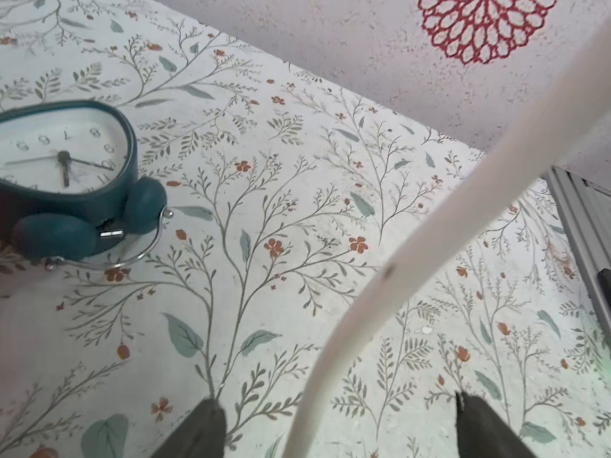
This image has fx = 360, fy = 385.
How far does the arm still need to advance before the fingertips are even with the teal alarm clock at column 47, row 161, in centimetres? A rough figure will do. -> 13 centimetres
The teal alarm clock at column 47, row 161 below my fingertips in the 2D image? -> no
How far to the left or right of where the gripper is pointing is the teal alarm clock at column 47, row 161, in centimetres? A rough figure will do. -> 17 centimetres to the left
